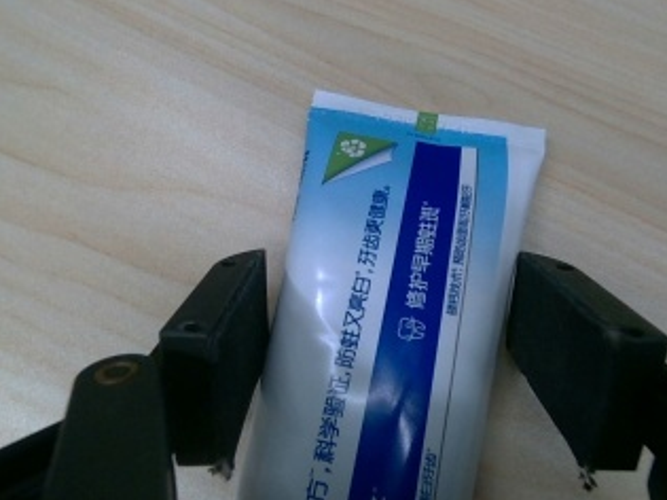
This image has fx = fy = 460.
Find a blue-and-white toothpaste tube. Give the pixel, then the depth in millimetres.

(392, 314), 88 millimeters

